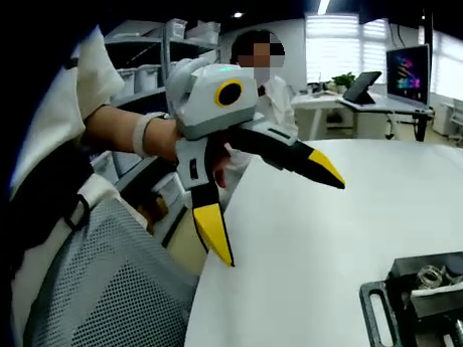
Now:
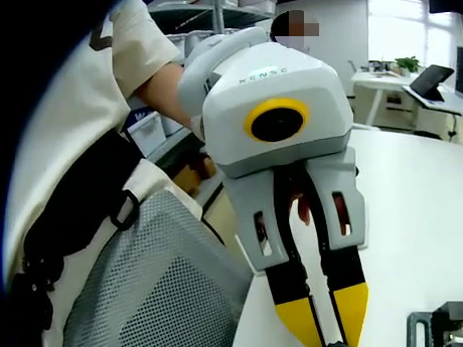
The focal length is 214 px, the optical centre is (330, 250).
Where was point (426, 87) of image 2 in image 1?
[357, 92]
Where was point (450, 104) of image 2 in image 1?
[381, 104]
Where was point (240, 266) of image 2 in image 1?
[185, 274]
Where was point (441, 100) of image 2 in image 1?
[372, 102]
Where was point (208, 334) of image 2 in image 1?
[161, 344]
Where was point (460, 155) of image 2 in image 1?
[396, 145]
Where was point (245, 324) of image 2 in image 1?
[194, 327]
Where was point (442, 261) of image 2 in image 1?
[386, 234]
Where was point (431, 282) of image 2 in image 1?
[378, 254]
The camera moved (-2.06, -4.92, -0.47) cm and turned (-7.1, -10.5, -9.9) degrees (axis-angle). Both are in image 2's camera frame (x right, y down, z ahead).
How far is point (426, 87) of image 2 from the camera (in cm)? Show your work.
In image 1: (357, 92)
Lens distortion: too large to triangulate
Depth ~ 48.5 cm
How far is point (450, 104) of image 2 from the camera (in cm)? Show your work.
In image 1: (381, 104)
Lens distortion: too large to triangulate
Depth ~ 47.4 cm
